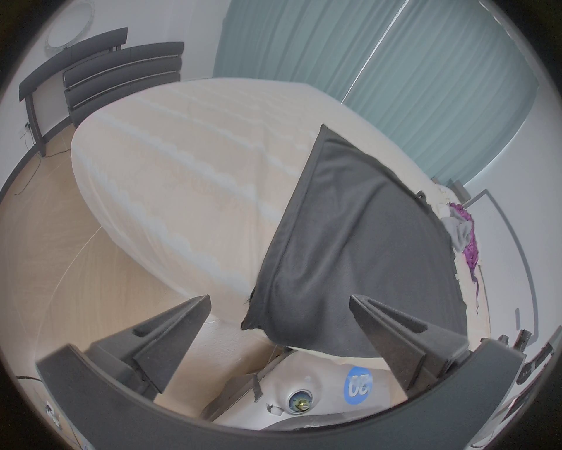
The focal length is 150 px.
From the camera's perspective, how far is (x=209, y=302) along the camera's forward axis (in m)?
0.093

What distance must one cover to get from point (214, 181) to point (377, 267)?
214 millimetres

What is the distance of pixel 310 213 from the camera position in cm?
16.4

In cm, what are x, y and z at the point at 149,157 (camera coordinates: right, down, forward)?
(-14.8, -7.5, 12.8)

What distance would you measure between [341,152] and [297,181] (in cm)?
17.1

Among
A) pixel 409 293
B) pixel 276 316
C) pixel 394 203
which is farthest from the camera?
pixel 394 203

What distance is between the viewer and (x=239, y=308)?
4.94 inches

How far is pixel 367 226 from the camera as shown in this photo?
7.78 inches

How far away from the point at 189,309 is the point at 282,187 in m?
0.150

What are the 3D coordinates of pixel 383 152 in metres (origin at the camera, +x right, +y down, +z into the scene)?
(0.408, -0.288, 0.501)

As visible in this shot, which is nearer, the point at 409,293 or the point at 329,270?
the point at 329,270

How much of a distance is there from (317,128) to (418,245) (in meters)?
0.349

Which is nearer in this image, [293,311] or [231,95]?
[293,311]

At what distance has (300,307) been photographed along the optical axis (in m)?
0.124

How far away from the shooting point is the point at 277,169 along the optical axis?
0.619 ft

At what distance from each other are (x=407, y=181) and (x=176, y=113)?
690mm

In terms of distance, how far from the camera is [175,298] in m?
0.395

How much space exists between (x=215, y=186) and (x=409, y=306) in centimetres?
29.2

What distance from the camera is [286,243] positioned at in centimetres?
13.8

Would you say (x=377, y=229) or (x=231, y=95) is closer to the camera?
(x=377, y=229)

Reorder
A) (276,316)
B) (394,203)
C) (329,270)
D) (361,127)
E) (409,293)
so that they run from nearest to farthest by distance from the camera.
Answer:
(276,316)
(329,270)
(409,293)
(394,203)
(361,127)

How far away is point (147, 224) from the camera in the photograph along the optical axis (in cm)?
11.4

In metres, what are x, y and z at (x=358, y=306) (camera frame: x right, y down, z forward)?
(0.048, 0.051, 0.081)
